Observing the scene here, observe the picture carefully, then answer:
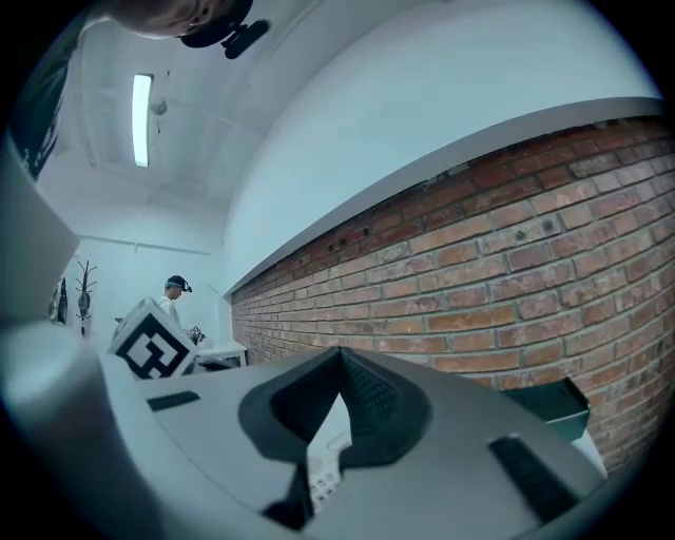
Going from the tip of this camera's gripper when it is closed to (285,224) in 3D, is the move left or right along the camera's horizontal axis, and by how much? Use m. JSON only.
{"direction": "left", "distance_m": 0.265}

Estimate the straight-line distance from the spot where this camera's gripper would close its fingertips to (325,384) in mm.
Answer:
27

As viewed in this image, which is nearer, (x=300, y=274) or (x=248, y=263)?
(x=300, y=274)

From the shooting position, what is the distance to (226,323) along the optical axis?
2.116 m

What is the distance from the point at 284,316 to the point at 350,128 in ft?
3.459

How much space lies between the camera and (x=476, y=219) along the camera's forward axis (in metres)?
0.342

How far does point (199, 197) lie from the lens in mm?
2270

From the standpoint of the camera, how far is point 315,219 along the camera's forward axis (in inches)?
23.07

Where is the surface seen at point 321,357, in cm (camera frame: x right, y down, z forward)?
(-1.1, 5.5, 9.3)

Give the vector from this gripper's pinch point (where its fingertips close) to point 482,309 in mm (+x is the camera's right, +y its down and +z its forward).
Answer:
(368, 48, 209)

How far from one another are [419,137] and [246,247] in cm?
139.4

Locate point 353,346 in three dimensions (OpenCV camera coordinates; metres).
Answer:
(0.056, 0.295, 0.576)

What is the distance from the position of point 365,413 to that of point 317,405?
0.094ft

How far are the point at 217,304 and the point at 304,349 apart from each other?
2.229 m

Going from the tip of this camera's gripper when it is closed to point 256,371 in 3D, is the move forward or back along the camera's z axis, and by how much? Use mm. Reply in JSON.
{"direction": "back", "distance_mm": 40}

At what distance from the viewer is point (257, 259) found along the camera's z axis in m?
1.000

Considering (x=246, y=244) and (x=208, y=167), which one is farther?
(x=208, y=167)

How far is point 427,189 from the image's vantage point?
0.440m

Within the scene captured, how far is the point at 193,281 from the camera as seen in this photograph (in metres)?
2.022

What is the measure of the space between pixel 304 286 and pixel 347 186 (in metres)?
0.552

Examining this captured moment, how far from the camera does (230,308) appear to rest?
2219 mm

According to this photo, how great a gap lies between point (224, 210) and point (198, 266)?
47.31 inches

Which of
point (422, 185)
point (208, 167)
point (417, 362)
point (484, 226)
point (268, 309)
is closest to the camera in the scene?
point (484, 226)

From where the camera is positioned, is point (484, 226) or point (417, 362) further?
point (417, 362)

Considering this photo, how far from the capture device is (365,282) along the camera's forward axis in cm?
57.5

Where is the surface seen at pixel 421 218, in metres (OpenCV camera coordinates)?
(0.256, -0.158, 0.453)

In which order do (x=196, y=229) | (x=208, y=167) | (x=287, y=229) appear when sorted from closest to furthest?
(x=287, y=229)
(x=208, y=167)
(x=196, y=229)
